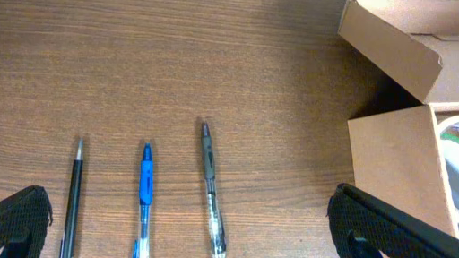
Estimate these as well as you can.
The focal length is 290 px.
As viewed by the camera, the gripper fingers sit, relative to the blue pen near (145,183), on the right.
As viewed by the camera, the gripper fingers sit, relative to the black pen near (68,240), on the right.
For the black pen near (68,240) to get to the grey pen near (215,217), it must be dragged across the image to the right.
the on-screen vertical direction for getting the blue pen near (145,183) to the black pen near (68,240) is down
